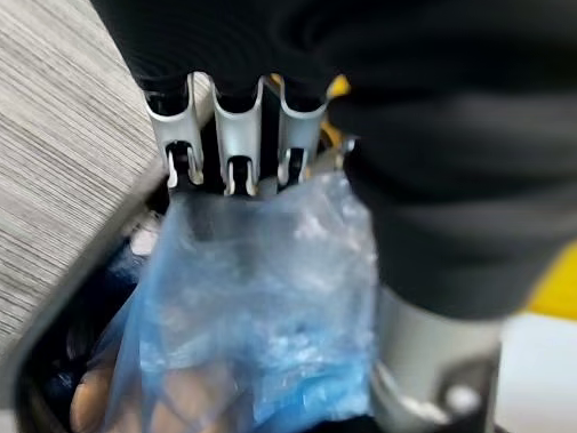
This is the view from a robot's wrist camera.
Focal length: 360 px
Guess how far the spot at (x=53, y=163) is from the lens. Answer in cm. 51.4 centimetres or so.
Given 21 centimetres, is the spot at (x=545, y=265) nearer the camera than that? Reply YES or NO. YES
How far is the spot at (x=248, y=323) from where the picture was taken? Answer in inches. 5.8 inches, roughly.
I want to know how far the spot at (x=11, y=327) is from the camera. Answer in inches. Roughly 17.4 inches.
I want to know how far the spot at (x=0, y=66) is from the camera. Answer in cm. About 51.4 centimetres from the camera.
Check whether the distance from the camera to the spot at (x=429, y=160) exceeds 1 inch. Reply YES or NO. YES
